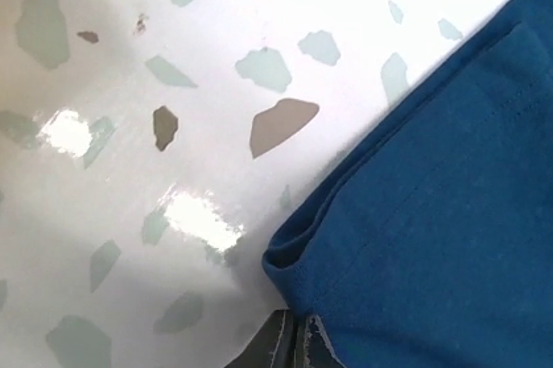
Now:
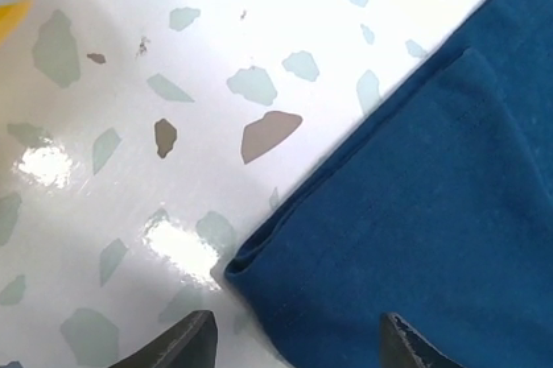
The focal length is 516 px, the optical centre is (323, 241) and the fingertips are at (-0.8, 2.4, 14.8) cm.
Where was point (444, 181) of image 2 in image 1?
[484, 173]
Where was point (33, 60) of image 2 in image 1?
[16, 38]
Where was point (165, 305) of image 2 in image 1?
[163, 313]
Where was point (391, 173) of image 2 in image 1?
[427, 163]
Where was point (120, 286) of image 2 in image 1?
[113, 292]
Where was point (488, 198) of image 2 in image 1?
[532, 193]
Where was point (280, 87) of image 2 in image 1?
[295, 72]
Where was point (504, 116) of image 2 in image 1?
out of view
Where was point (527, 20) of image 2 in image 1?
out of view
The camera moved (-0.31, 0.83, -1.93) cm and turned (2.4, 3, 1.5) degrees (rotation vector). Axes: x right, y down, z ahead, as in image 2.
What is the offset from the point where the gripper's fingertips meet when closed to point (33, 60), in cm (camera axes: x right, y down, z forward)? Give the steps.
Match in image 1: (16, 38)
Lens distortion: small
Without the rotation = (16, 38) rotated by (-2.4, -3, -1.5) degrees = (-22, 65)
Parallax in x = -22 - 33 = -55 px
Pixels from centre = -22 - 323 = -345 px
Depth = (focal length * move right - pixels from centre * move ahead) / parallax = (516 * (-0.31) - (-345) * (-1.93)) / (-55) = (-159.96 - 665.85) / (-55) = -825.81 / (-55) = 15.0 cm
Right of the camera ~ -8.6 cm
Down from the camera ~ -5.4 cm
Offset = (right, down, depth) - fingertips = (-8.6, -5.4, 15.0) - (-0.8, 2.4, 14.8) = (-7.8, -7.8, 0.2) cm
Between the fingers? no
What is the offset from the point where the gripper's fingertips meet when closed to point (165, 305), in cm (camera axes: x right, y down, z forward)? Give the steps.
Match in image 1: (163, 313)
Lens distortion: small
Without the rotation = (163, 313) rotated by (-2.4, -3, -1.5) degrees = (134, 341)
Parallax in y = 341 - 305 = 36 px
Pixels from centre = 341 - 241 = 100 px
Depth = (focal length * move down - pixels from centre * move ahead) / parallax = (516 * 0.83 - 100 * (-1.93)) / 36 = (428.28 - (-193)) / 36 = 621.28 / 36 = 17.3 cm
Right of the camera = (x - centre x) * depth / focal length = (165 - 323) * 17.3 / 516 = -5.3 cm
Down from the camera = (y - centre y) * depth / focal length = (305 - 241) * 17.3 / 516 = 2.1 cm
Offset = (right, down, depth) - fingertips = (-5.3, 2.1, 17.3) - (-0.8, 2.4, 14.8) = (-4.5, -0.3, 2.5) cm
Between the fingers? no
